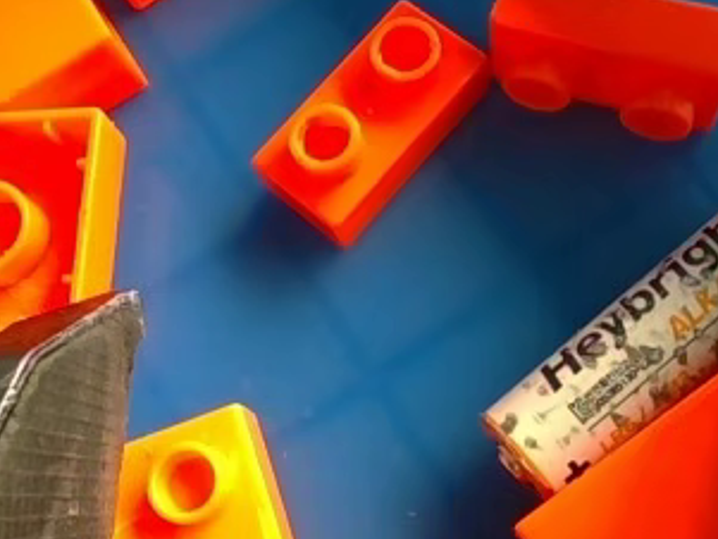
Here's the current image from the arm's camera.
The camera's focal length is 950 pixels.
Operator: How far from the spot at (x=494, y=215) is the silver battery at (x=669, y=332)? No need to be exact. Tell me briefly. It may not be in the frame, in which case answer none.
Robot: It's about 30 mm.
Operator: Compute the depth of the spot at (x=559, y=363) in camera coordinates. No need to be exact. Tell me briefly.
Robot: The depth is 113 mm.
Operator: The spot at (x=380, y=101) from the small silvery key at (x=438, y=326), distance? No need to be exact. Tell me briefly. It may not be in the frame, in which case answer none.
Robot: none
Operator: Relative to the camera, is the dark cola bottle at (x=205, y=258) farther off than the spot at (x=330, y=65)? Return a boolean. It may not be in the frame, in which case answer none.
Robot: none
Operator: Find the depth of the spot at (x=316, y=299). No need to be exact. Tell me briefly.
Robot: It's about 130 mm away.
